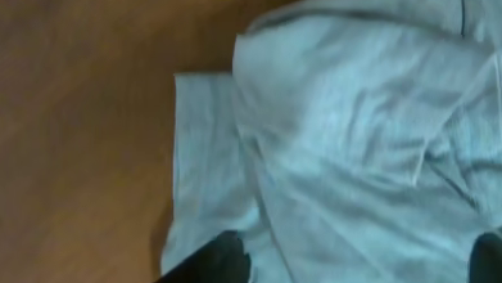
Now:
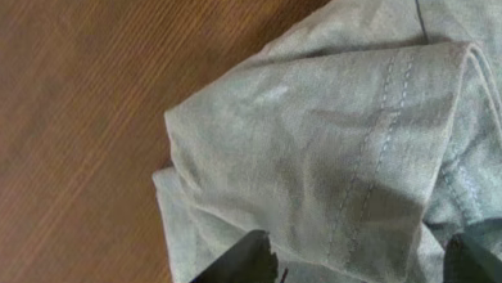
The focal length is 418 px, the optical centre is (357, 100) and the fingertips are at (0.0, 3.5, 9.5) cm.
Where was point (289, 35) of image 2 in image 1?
out of view
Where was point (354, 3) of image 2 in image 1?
out of view
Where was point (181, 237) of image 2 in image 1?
[193, 136]
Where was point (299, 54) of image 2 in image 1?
[358, 10]
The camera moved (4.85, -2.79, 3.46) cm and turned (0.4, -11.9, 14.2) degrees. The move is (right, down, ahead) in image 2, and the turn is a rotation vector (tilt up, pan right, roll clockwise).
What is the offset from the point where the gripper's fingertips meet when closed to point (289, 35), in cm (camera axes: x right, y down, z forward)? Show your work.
In image 1: out of view, so can't triangulate
Estimated depth ≈ 14.3 cm
Right of the camera = (x - centre x) * depth / focal length = (289 - 357) * 14.3 / 418 = -2.3 cm
Down from the camera = (y - centre y) * depth / focal length = (35 - 100) * 14.3 / 418 = -2.2 cm
From the fingertips = (right, down, depth) - fingertips = (-2.3, -2.2, 14.3) - (0.0, 3.5, 9.5) = (-2.3, -5.7, 4.8) cm
Between the fingers? no
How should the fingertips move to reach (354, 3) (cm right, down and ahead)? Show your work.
In image 1: out of view, so can't triangulate
Estimated depth ≈ 13.5 cm
Right of the camera = (x - centre x) * depth / focal length = (354 - 357) * 13.5 / 418 = -0.1 cm
Down from the camera = (y - centre y) * depth / focal length = (3 - 100) * 13.5 / 418 = -3.1 cm
From the fingertips = (right, down, depth) - fingertips = (-0.1, -3.1, 13.5) - (0.0, 3.5, 9.5) = (-0.1, -6.6, 4.0) cm
Between the fingers? no
